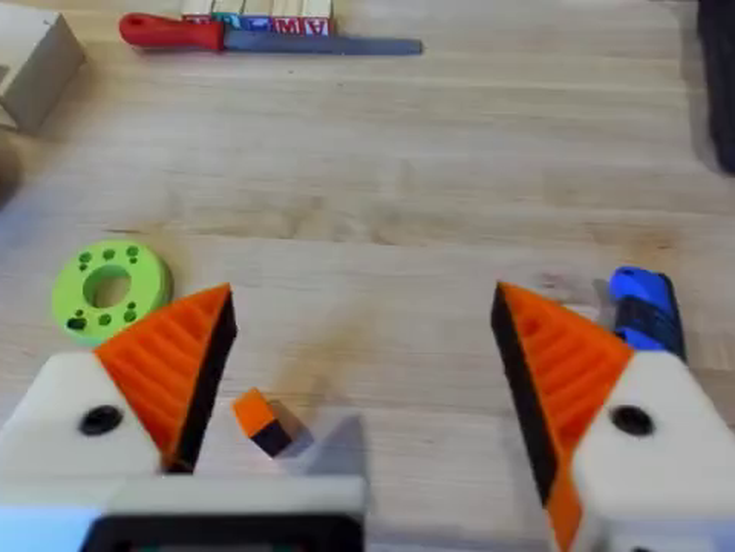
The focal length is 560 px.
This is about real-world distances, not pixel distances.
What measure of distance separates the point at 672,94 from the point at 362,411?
425 mm

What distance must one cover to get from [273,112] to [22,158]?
24.0cm

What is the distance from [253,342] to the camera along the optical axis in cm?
43.7

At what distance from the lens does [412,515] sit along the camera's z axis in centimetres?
38.4

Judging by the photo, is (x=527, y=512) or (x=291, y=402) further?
(x=291, y=402)

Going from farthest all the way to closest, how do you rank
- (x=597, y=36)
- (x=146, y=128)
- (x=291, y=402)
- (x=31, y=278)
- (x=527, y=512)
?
(x=597, y=36)
(x=146, y=128)
(x=31, y=278)
(x=291, y=402)
(x=527, y=512)

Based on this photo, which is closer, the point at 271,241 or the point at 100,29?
the point at 271,241

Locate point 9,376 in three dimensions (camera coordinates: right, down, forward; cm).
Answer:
(-27.6, 7.8, 42.6)

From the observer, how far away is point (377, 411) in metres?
0.414

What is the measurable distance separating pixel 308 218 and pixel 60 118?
10.84 inches

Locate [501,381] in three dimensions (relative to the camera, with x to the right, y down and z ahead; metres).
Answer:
(0.100, 0.079, 0.424)

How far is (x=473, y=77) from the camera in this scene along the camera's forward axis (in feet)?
1.826

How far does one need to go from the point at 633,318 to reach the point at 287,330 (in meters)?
0.258

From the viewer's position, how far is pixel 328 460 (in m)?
0.399

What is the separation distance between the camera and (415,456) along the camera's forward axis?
400mm

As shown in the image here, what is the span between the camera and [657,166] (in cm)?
50.7

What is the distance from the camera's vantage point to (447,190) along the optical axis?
1.634 feet

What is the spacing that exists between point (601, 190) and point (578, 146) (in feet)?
0.166

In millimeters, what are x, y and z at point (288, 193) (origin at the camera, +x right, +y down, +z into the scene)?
(-71, -73, 498)

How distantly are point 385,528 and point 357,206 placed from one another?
0.257m

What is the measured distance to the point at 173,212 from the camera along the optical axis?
49.1 centimetres

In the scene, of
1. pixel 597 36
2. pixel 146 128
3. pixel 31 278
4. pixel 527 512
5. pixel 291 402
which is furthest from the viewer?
pixel 597 36

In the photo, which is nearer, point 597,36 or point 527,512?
point 527,512
